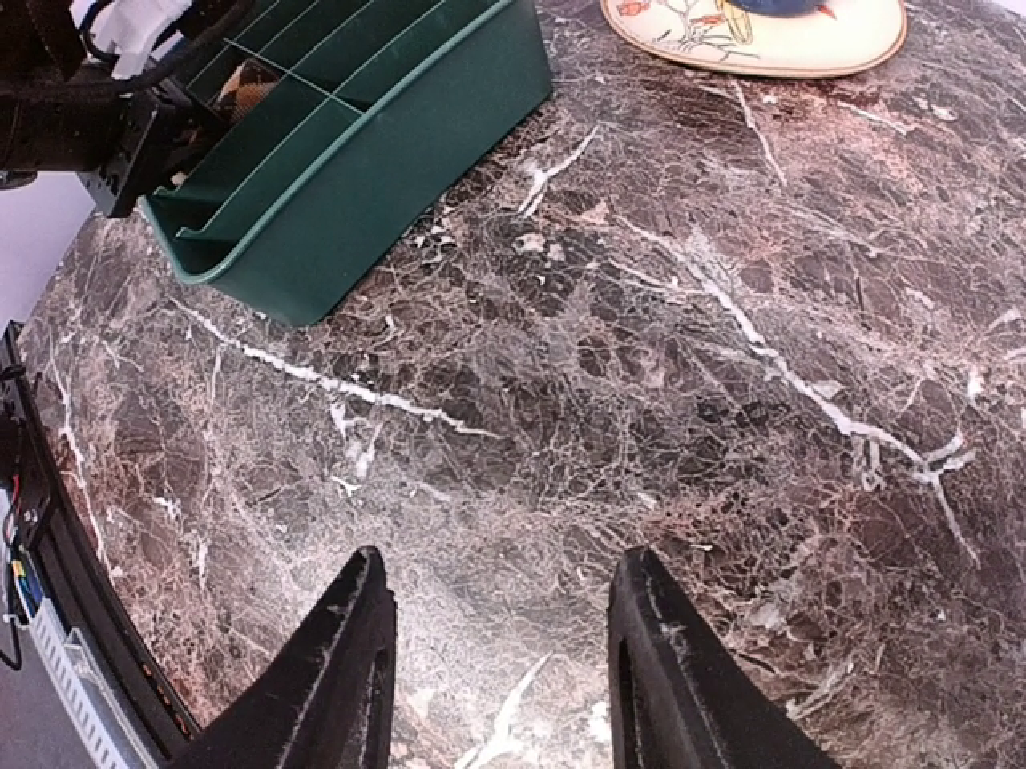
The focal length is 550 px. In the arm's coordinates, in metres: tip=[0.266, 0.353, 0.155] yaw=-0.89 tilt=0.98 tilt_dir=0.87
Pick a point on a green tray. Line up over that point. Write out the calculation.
Green tray: at (396, 92)
Where the gripper would land: (603, 577)
Offset right in the picture ≈ -0.065 m
Offset up in the picture ≈ 0.194 m
Picture right, in the arm's axes = (cos(yaw), sin(yaw)) = (cos(-0.89), sin(-0.89)) = (0.629, -0.777)
Picture up, in the arm's axes = (-sin(yaw), cos(yaw)) = (0.777, 0.629)
Move = offset right · picture right + offset up · picture up = -0.065 · (0.629, -0.777) + 0.194 · (0.777, 0.629) = (0.110, 0.173) m
New position = tip + move = (0.266, 0.353) + (0.110, 0.173) = (0.376, 0.526) m
Distance to move = √(0.110² + 0.173²) = 0.205 m
Lined up before moving (within 0.02 m)? 0.205 ≥ 0.02, so no
